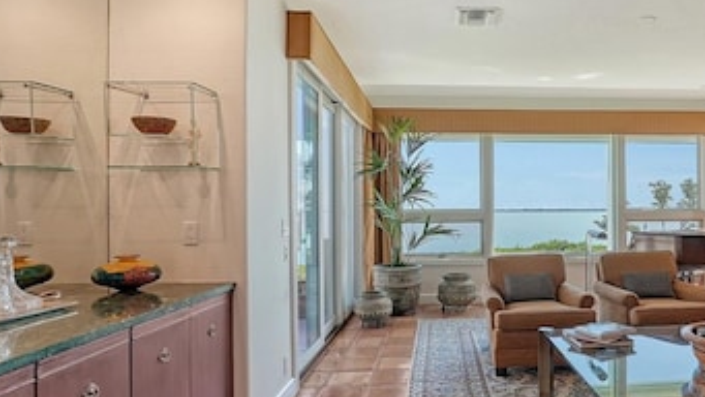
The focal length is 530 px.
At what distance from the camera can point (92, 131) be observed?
9.37ft

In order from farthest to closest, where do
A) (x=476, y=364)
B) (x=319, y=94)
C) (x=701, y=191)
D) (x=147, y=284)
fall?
(x=701, y=191) → (x=319, y=94) → (x=476, y=364) → (x=147, y=284)

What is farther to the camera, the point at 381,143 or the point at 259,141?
the point at 381,143

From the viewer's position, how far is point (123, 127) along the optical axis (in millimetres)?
2860

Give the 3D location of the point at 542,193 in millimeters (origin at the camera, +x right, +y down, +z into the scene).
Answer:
(2439, -67, 6449)

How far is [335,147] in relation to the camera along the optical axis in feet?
17.3

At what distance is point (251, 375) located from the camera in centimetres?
282

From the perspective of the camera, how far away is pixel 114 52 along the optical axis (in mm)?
2875

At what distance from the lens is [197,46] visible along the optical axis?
282 cm

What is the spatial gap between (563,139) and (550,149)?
21 centimetres

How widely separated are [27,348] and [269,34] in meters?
2.05

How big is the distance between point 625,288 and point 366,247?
126 inches

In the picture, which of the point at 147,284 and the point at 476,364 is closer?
the point at 147,284

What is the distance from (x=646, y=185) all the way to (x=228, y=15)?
18.1ft

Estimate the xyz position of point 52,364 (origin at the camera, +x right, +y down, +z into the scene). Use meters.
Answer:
(-0.78, 0.45, 1.66)

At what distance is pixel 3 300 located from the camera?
197 cm

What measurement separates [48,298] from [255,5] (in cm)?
163

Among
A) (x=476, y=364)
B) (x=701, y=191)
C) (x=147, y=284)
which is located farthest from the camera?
(x=701, y=191)

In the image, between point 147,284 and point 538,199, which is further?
point 538,199

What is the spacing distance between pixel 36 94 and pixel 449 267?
4.75 meters

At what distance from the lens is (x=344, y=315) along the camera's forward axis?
5514mm

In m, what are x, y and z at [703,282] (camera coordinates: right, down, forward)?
(4.36, 1.05, 5.83)

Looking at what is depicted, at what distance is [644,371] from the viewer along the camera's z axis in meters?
2.00
